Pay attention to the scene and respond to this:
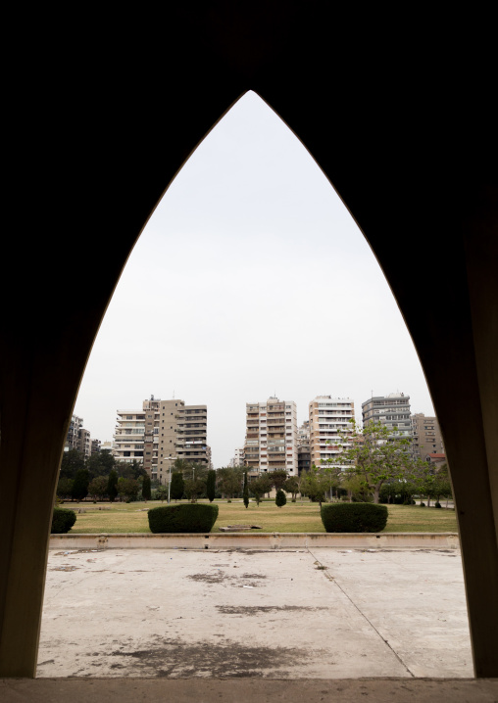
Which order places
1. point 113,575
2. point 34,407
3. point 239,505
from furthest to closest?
1. point 239,505
2. point 113,575
3. point 34,407

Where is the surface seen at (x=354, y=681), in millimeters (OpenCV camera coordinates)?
(948, 2975, 4199)

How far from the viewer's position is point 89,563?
572 inches

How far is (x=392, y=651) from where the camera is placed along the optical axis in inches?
254

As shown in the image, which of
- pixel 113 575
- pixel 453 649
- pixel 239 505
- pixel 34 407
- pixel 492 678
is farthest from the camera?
pixel 239 505

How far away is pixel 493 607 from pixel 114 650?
5014mm

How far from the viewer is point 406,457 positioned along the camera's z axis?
82.3ft

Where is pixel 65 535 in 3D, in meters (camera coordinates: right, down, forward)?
(-7.27, 7.27, 18.47)

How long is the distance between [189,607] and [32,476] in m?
5.24

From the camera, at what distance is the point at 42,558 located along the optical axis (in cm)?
531

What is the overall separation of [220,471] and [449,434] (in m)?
66.0

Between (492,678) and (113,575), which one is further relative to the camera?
(113,575)

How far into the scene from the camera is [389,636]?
23.3ft

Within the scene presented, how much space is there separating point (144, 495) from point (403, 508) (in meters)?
25.3

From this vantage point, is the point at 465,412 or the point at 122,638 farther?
the point at 122,638

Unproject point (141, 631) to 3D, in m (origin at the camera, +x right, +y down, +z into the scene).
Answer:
(-1.74, 4.53, 7.55)

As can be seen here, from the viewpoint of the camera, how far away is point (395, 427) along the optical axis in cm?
2667

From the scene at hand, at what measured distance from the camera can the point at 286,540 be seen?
17953 millimetres

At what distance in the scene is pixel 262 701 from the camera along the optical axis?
3832mm

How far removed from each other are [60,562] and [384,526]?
12.6m

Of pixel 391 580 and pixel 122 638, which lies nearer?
pixel 122 638

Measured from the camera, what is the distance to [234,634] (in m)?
7.30

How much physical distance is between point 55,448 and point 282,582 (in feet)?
26.1
